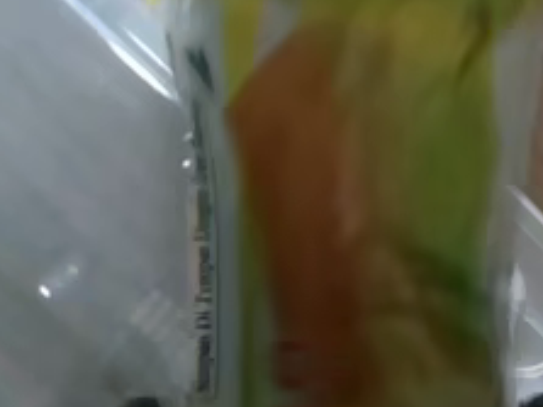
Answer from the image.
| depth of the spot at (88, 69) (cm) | 22 |
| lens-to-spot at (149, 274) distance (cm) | 23 |
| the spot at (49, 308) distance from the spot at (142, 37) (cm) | 8 |
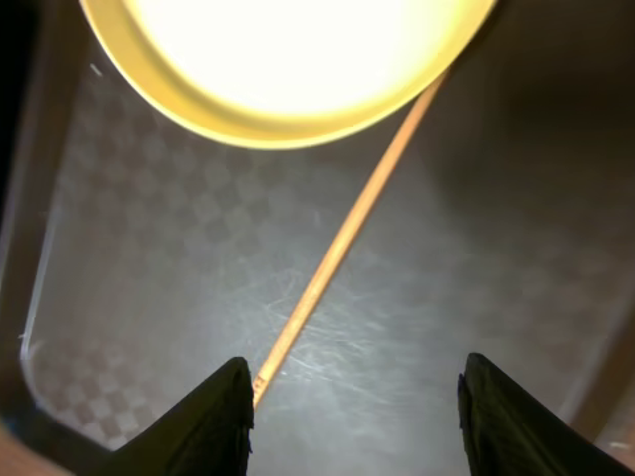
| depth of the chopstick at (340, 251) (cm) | 20 |
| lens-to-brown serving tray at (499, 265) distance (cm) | 18 |
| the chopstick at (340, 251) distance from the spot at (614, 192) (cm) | 12 |
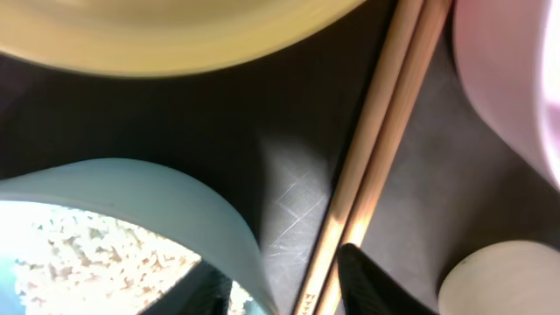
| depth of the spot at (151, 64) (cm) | 8 |
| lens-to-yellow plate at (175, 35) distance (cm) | 8 |
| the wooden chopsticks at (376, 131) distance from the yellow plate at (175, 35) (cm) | 7 |
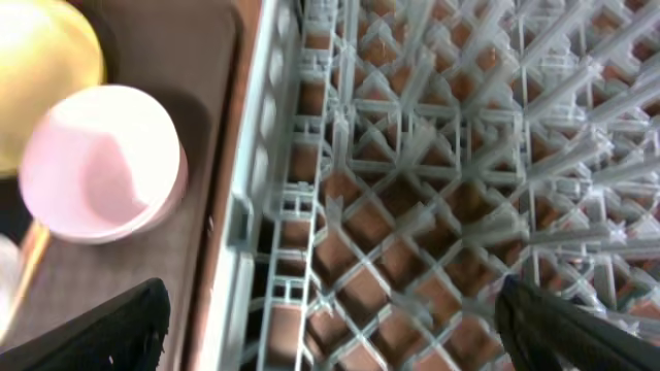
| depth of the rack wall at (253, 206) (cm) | 21 |
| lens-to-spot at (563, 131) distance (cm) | 28 |
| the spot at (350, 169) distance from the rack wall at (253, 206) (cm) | 10 |
